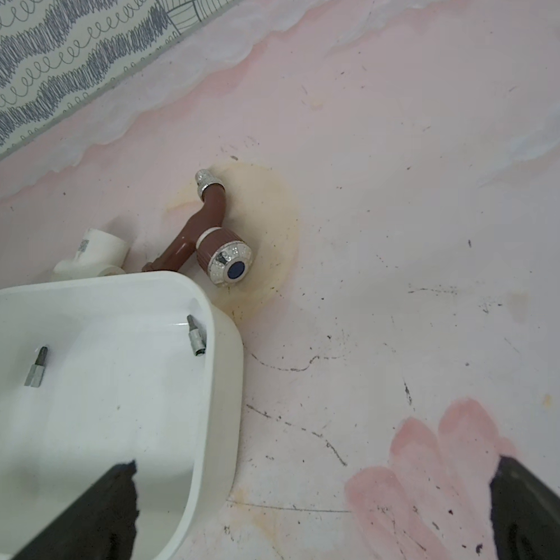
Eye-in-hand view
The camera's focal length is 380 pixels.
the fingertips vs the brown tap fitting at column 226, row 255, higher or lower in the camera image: Lower.
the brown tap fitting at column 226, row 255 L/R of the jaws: Left.
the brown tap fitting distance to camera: 282 mm.
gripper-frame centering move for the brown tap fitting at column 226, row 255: Left: 64 mm, down: 32 mm.
